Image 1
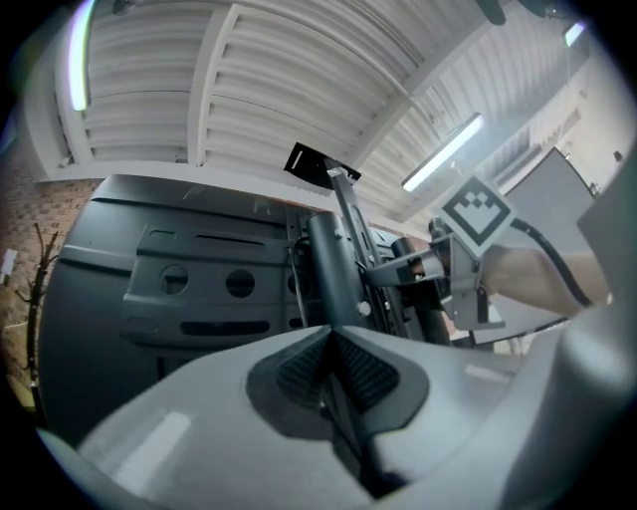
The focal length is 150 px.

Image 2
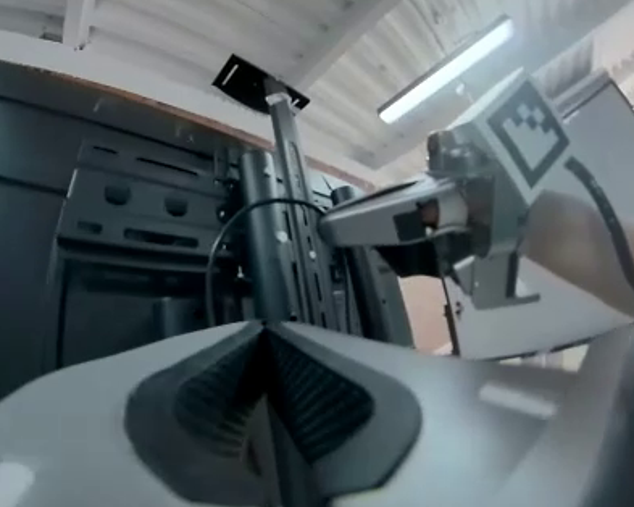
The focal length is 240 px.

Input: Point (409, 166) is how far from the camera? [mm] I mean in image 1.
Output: About 1740 millimeters from the camera.
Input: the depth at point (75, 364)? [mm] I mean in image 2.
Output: About 164 millimeters from the camera.
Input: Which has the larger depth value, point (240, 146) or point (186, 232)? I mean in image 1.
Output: That's point (240, 146).
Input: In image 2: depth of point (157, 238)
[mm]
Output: Roughly 206 millimeters from the viewpoint.
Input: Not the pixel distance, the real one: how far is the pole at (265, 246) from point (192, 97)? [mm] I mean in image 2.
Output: Roughly 1548 millimeters.
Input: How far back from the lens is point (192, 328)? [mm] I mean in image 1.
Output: About 96 millimeters from the camera.
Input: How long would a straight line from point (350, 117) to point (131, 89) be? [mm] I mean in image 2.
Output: That's roughly 1958 millimeters.
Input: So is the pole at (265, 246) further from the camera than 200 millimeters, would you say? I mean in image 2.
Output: yes
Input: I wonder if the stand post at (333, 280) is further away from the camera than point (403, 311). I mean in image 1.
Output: no
